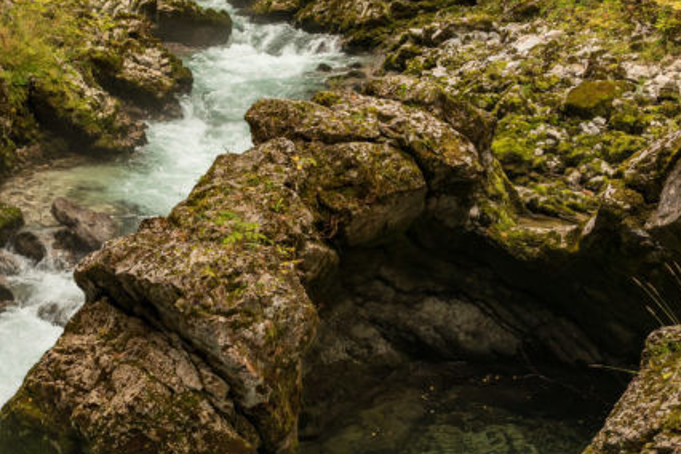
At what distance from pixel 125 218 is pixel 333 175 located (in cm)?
354

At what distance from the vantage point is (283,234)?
670 cm

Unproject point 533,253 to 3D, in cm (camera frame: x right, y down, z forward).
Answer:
(180, 23, 786)

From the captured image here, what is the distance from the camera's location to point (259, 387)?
579 centimetres

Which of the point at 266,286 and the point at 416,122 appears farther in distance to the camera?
the point at 416,122

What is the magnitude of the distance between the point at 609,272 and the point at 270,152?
11.2 ft

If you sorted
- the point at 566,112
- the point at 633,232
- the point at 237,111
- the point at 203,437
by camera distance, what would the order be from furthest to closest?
the point at 237,111, the point at 566,112, the point at 633,232, the point at 203,437

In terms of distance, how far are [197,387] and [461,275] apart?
358cm

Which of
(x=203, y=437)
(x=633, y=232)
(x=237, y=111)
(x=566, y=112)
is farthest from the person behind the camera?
(x=237, y=111)

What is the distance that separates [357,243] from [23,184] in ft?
16.6

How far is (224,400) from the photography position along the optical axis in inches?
227

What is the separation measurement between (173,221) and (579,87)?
654cm

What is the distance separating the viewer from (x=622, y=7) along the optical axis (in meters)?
13.1

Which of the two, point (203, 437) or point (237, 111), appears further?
point (237, 111)

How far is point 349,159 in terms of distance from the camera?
24.6ft

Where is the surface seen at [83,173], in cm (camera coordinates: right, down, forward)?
(-374, -77, 1046)

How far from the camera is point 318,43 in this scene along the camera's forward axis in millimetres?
15508

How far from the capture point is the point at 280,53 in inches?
608

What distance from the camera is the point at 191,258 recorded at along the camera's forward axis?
616 cm

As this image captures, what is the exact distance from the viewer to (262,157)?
291 inches

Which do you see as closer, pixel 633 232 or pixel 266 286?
pixel 266 286

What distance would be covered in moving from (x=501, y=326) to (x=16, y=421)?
4.98 meters

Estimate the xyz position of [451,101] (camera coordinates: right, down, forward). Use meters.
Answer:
(1.19, -1.44, 8.82)
